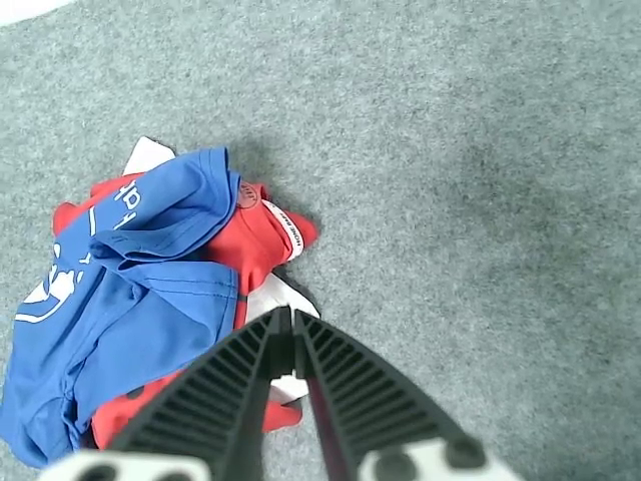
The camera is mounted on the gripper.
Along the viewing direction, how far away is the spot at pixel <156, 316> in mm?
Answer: I'd estimate 271 millimetres.
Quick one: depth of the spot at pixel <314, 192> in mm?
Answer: The depth is 332 millimetres.
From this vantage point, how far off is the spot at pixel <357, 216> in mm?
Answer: I'd say 320 millimetres.
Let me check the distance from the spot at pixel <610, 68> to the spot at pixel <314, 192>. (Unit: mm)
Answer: It's about 209 millimetres.
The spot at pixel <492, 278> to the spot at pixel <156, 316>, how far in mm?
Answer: Around 210 millimetres.
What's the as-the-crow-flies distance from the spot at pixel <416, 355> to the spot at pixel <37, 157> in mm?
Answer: approx 373 millimetres
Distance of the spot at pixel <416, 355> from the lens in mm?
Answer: The depth is 294 millimetres.
